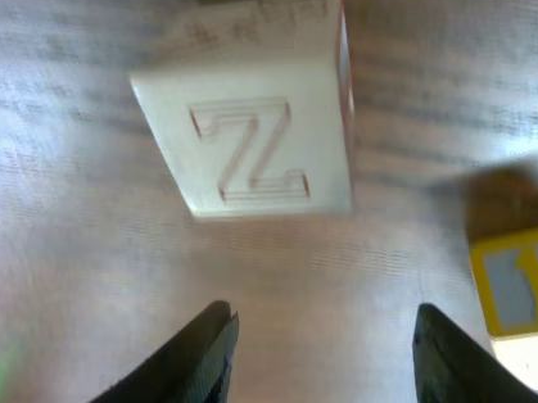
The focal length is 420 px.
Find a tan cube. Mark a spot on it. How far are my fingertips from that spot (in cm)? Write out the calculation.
Where the fingertips would meet: at (320, 323), depth ≈ 9.5 cm
Tan cube: at (243, 86), depth ≈ 6.0 cm
Forward = object depth - fingertip depth = 6.0 - 9.5 = -3.5 cm
Right of the fingertips ≈ -1.1 cm
Down from the fingertips ≈ -4.7 cm
Distance = √(forward² + right² + down²) = √((-3.5)² + (-1.1)² + (-4.7)²) = 6.0 cm
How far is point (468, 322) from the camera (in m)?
0.149
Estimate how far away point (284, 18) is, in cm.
7.0
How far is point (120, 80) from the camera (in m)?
0.094
